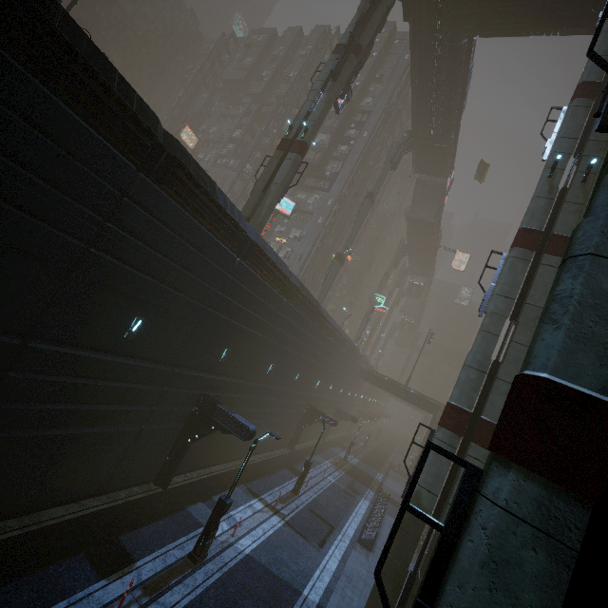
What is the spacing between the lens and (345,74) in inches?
867

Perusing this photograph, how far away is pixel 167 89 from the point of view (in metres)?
63.8

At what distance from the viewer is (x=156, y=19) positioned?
59.0 meters

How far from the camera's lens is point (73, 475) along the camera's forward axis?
11.7 m

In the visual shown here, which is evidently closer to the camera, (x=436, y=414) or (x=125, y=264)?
(x=125, y=264)

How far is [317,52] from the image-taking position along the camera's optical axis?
2063 inches

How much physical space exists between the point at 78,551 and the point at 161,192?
40.5ft

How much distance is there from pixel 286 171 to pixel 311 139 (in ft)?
10.2

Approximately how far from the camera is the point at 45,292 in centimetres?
874

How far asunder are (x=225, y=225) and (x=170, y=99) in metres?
68.2

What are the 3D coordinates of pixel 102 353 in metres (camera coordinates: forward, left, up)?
(10.92, 7.25, -1.79)

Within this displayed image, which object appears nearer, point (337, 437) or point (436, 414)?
point (436, 414)

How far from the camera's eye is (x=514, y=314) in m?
13.3

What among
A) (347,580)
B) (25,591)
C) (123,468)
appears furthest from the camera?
(347,580)

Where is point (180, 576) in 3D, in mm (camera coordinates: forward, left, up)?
(11102, 4527, -9939)

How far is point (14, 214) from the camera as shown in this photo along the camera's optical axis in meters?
7.44

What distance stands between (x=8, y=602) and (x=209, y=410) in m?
8.56

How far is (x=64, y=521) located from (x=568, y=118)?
28.4m

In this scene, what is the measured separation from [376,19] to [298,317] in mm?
23201

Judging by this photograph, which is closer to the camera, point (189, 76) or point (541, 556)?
point (541, 556)

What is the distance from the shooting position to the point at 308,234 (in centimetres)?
4209

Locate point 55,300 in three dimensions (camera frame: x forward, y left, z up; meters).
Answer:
(9.04, 7.39, 0.10)

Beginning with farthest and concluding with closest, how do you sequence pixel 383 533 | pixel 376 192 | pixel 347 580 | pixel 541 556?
1. pixel 376 192
2. pixel 383 533
3. pixel 347 580
4. pixel 541 556
